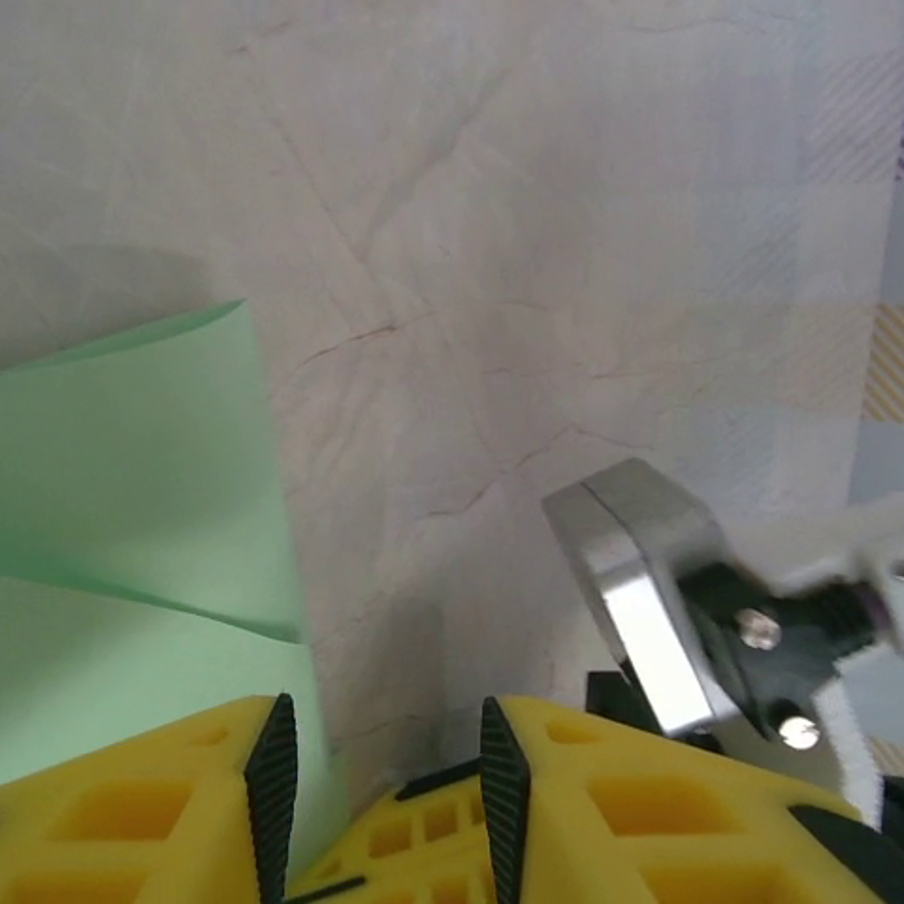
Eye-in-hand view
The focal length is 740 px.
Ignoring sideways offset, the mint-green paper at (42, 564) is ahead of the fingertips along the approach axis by 0.9 in.
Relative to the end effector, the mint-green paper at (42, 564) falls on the left.
